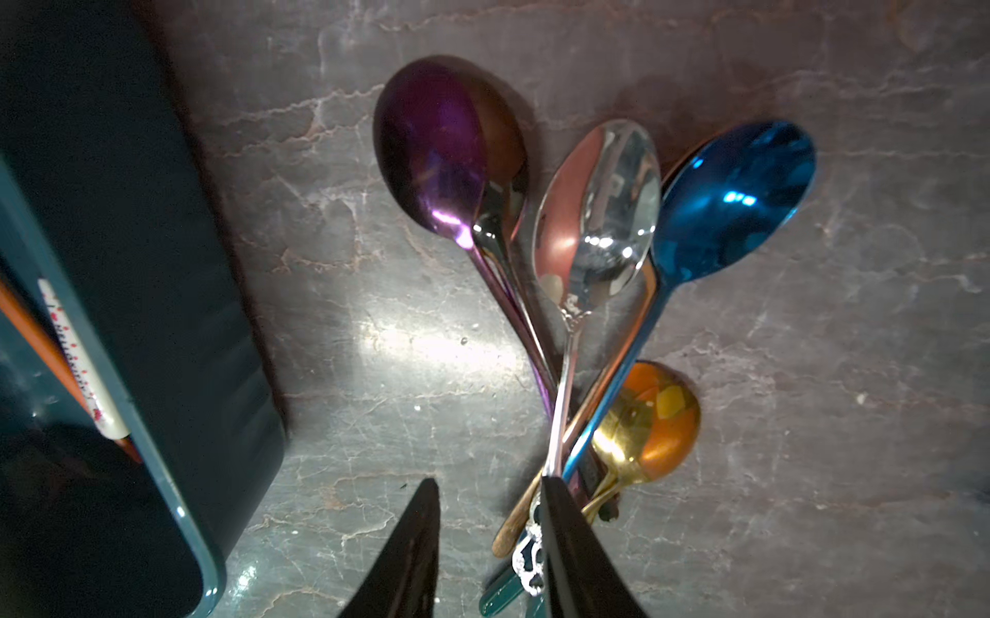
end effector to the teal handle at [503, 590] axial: 50mm
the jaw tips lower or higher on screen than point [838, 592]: higher
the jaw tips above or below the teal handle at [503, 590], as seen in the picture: above
